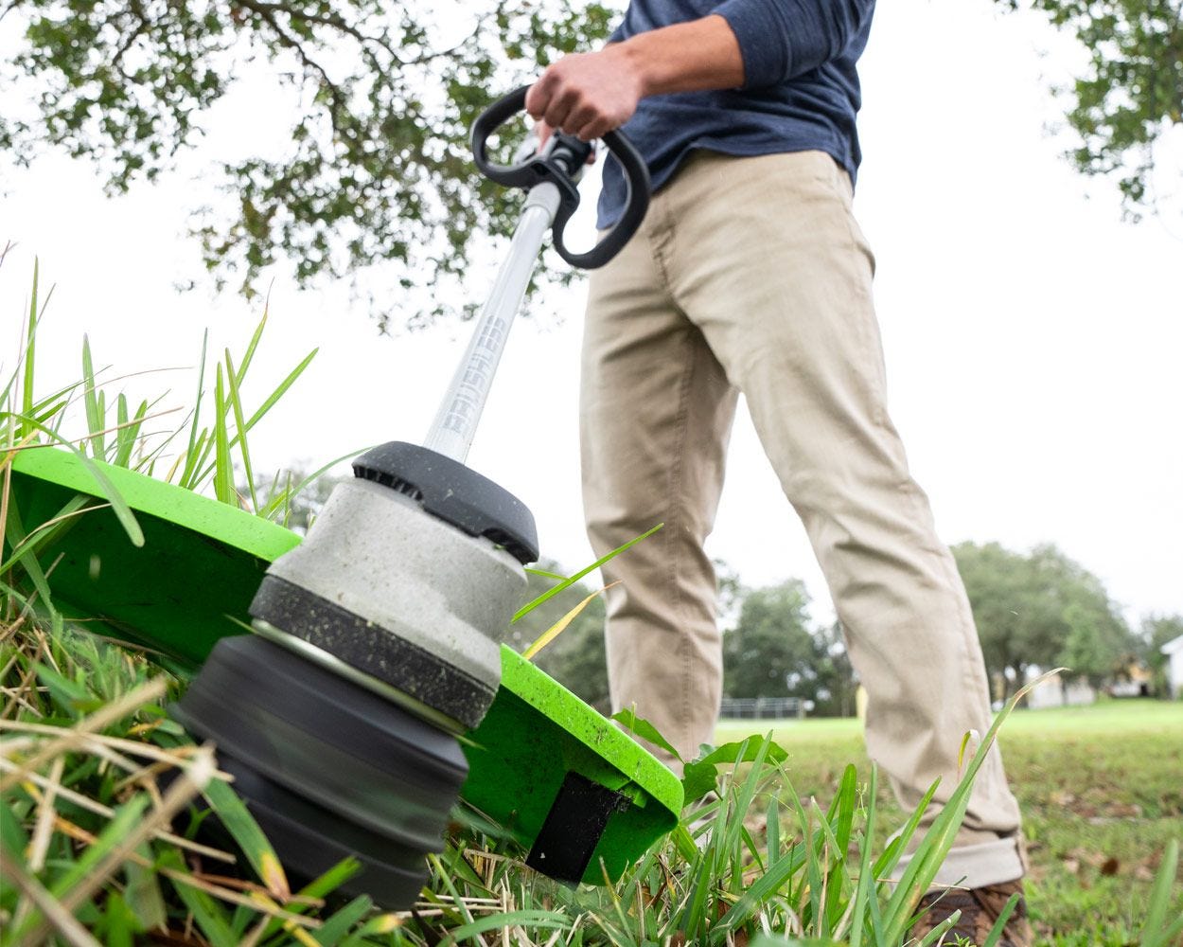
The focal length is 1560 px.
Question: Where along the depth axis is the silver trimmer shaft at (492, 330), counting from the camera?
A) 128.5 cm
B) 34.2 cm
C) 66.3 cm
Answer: A

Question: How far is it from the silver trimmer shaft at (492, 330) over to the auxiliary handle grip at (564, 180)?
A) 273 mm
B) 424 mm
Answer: A

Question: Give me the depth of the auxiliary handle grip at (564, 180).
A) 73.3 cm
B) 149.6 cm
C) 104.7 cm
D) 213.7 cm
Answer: B

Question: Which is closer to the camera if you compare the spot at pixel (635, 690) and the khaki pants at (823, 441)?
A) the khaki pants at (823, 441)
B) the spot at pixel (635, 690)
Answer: A

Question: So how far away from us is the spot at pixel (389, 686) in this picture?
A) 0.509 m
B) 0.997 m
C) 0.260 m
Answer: B

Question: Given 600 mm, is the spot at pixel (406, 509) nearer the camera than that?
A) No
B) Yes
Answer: A

